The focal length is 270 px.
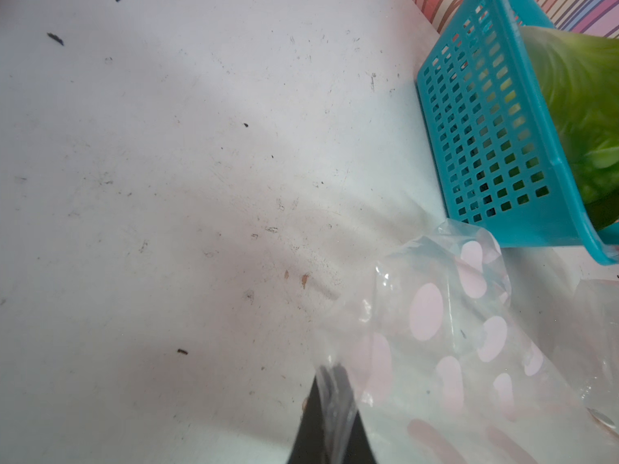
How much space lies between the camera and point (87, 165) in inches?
4.98

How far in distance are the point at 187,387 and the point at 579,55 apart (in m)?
0.320

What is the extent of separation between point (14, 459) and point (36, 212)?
0.079 metres

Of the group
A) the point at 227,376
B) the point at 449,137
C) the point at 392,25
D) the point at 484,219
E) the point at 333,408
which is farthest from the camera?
the point at 392,25

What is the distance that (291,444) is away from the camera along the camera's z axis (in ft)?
0.454

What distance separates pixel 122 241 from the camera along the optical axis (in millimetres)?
125

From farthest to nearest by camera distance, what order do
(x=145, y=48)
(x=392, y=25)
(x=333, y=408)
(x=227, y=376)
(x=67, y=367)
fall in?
1. (x=392, y=25)
2. (x=145, y=48)
3. (x=227, y=376)
4. (x=67, y=367)
5. (x=333, y=408)

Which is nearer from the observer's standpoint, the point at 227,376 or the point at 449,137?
the point at 227,376

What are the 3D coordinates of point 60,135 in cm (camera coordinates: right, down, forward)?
(-10.7, -3.9, 12.4)

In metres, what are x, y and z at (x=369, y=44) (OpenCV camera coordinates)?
(0.062, -0.181, 0.276)

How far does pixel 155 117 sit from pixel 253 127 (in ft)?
0.174

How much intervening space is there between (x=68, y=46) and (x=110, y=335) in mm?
127

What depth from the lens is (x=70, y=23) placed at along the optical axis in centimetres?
13.8

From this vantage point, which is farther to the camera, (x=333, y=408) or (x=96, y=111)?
(x=96, y=111)

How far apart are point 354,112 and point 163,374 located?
8.49 inches

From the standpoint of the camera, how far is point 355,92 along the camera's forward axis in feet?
0.795

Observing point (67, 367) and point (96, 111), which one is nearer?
point (67, 367)

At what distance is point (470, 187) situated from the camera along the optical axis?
236 mm

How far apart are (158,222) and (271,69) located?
130 mm

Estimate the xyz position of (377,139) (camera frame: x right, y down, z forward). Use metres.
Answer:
(0.062, -0.078, 0.241)

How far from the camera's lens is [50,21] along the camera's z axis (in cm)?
13.4

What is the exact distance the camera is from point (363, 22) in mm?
282

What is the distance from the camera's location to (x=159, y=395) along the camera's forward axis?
118 mm
